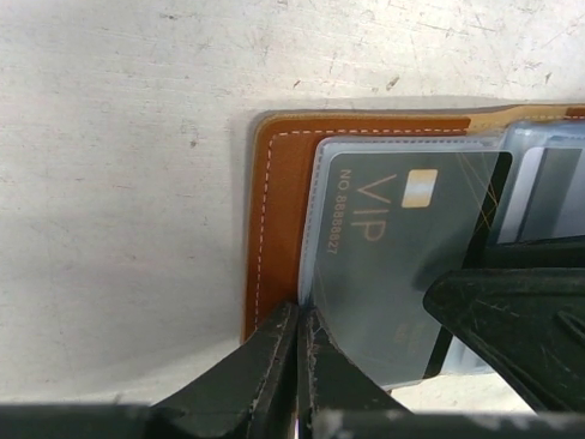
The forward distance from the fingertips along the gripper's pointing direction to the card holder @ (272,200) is 10 millimetres.
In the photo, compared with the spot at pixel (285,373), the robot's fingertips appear higher.
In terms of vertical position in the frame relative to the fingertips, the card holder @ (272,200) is further up.
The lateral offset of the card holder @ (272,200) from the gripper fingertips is 6 millimetres to the left.
